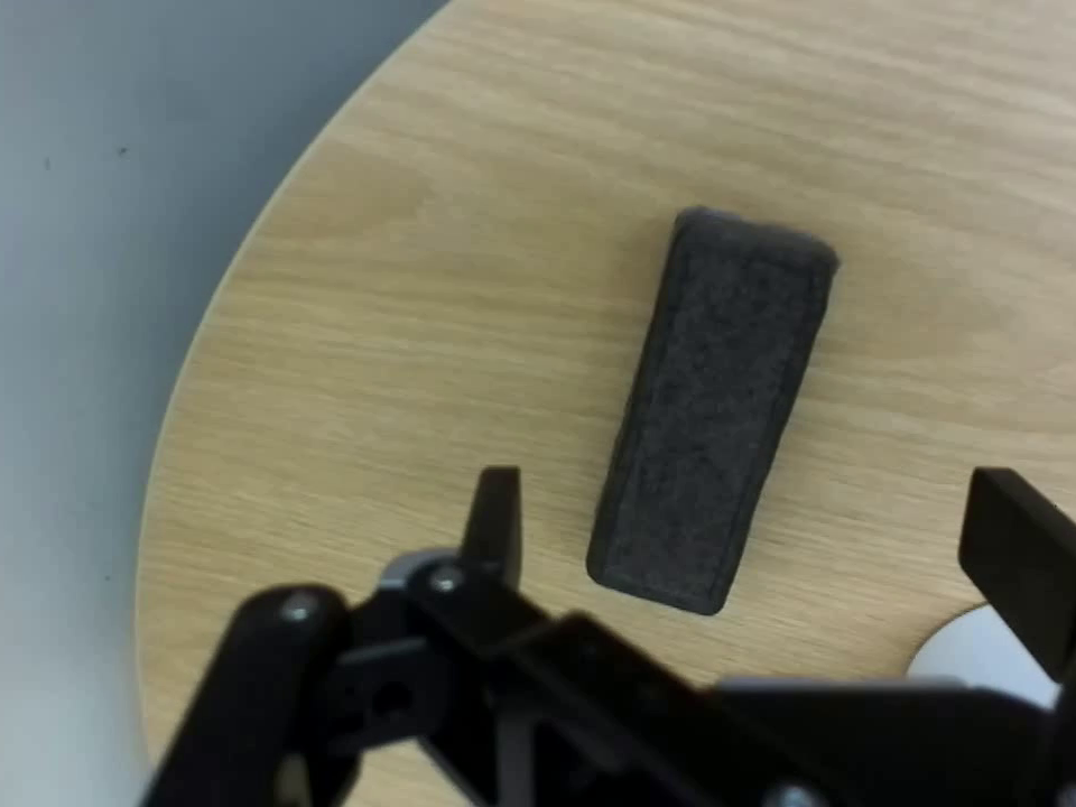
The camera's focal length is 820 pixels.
1. Length of the charcoal eraser in cm? Round it. Reply in plain English.
At full length, the charcoal eraser measures close to 13 cm.
2. Set the gripper width for the charcoal eraser: how wide is it in cm? Round it. Reply in plain English.
The charcoal eraser is roughly 5 cm across.
3. Tell which is farther away: the charcoal eraser or the wood-grained desk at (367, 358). Reply in plain English.
Ranking the charcoal eraser and the wood-grained desk by depth, the farther comes out as the wood-grained desk.
